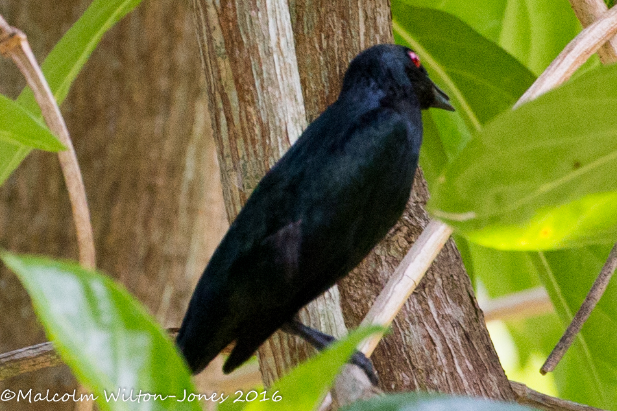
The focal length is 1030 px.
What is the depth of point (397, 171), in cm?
53.2
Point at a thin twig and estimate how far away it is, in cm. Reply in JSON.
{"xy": [405, 279], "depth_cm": 49.5}
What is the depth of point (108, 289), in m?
0.37
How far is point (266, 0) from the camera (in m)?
0.60
